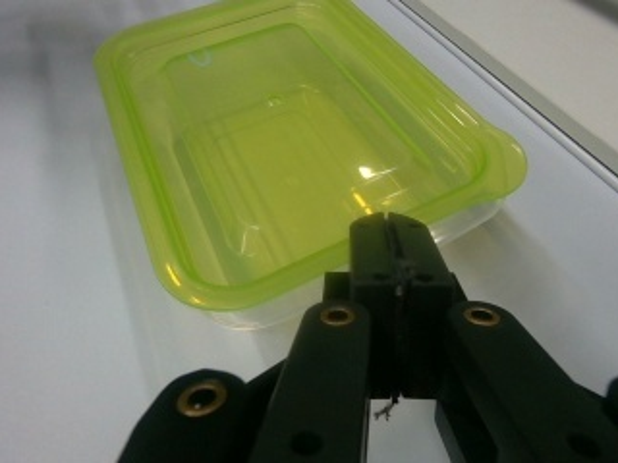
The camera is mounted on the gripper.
Do you have the container in sight? Yes.
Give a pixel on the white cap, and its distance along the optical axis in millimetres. I don't see a white cap.
Could you figure out which of point x=348, y=76 and point x=180, y=352 is farther away? Point x=348, y=76.
Not the pixel distance, the real one: how far is point x=495, y=294 from point x=103, y=388 (millimetres)? 142 millimeters.
